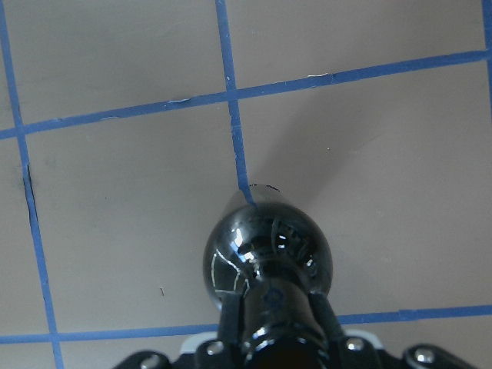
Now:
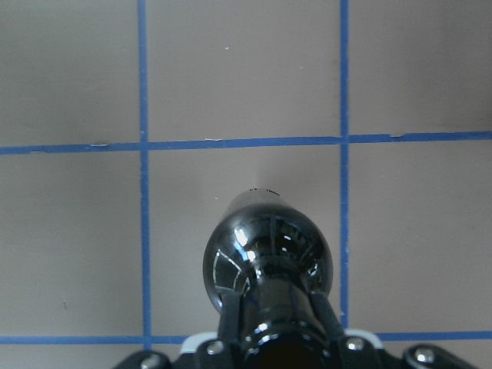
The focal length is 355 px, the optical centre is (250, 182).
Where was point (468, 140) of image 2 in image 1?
out of view
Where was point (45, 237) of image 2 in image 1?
[130, 216]
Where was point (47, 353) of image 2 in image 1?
[146, 347]
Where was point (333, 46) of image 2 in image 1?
out of view
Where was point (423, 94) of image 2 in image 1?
out of view
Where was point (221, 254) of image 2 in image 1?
moved
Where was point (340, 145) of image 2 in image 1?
[486, 61]
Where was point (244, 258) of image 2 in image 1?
moved
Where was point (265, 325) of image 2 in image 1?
moved
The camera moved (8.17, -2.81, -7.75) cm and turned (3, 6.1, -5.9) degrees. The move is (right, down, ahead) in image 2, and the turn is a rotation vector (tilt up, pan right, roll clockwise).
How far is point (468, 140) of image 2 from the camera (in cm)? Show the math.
Match in image 1: out of view, so can't triangulate
Depth by eye ≈ 42.0 cm
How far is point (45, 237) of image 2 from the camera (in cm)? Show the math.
Match in image 1: (130, 216)
Lens distortion: small
Without the rotation = (130, 216) rotated by (-3, -6.1, 5.9) degrees = (81, 222)
Disparity in x = 81 - 45 = 36 px
Pixels from centre = 81 - 250 = -169 px
Depth = (focal length · move right - pixels from centre · move ahead) / disparity = (355 · 8.17 - (-169) · (-7.75)) / 36 = (2900.35 - 1309.75) / 36 = 1590.6 / 36 = 44.2 cm
